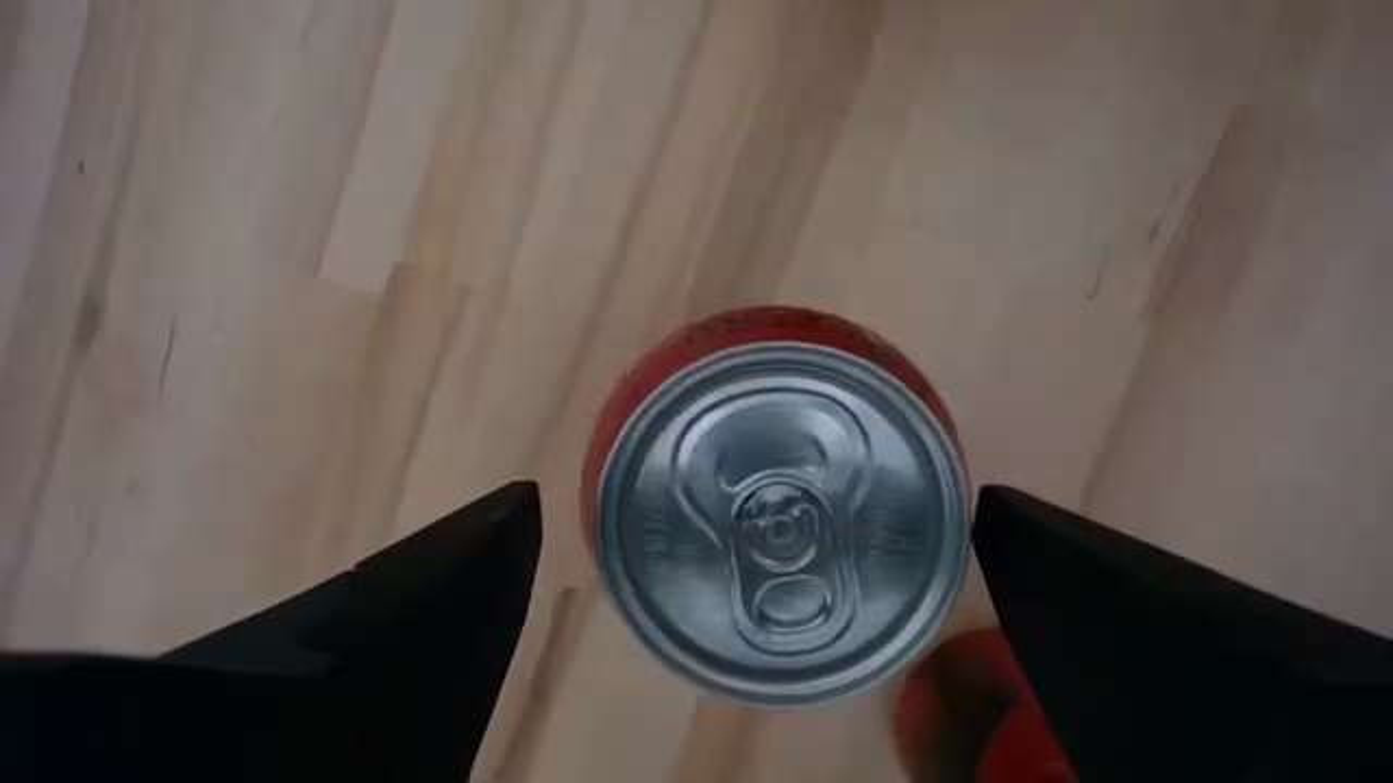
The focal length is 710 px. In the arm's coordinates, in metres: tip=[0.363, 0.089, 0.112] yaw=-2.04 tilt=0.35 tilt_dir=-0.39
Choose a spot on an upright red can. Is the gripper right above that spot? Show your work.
Upright red can: at (778, 529)
Going straight down, the gripper lands at: (766, 520)
Gap right in the image: about 0.002 m
Gap up in the image: about 0.001 m
Image right, in the arm's axes = (cos(yaw), sin(yaw)) = (cos(-2.04), sin(-2.04)) = (-0.452, -0.892)
Image up, in the arm's axes = (-sin(yaw), cos(yaw)) = (0.892, -0.452)
Move = gap right * image right + gap up * image up = 0.002 * (-0.452, -0.892) + 0.001 * (0.892, -0.452) = (0.000, -0.002) m
New position = tip + move = (0.363, 0.089) + (0.000, -0.002) = (0.363, 0.087) m
Distance to move = sqrt(0.000^2 + (-0.002)^2) = 0.002 m
Lined up (within 0.02 m)? 0.002 < 0.02, so yes
